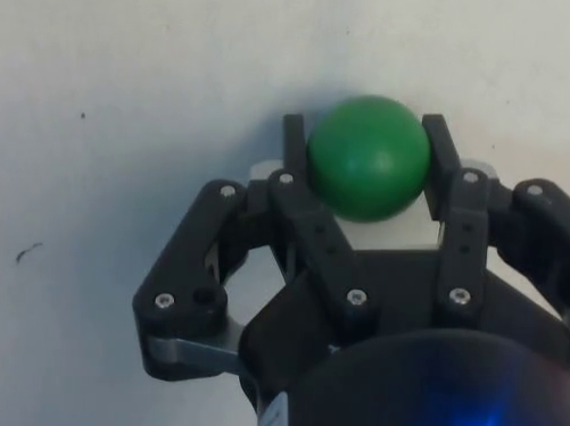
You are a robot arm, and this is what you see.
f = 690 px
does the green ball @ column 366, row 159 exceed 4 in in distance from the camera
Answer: Yes
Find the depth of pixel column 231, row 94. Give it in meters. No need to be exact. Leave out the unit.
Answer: 0.26
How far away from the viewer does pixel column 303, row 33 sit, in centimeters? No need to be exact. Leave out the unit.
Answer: 25
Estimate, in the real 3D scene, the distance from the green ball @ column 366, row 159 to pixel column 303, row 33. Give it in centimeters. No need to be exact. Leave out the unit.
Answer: 7
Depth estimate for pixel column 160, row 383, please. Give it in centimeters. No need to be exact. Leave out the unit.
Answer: 35
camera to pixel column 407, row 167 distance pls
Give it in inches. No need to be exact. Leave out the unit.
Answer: 8
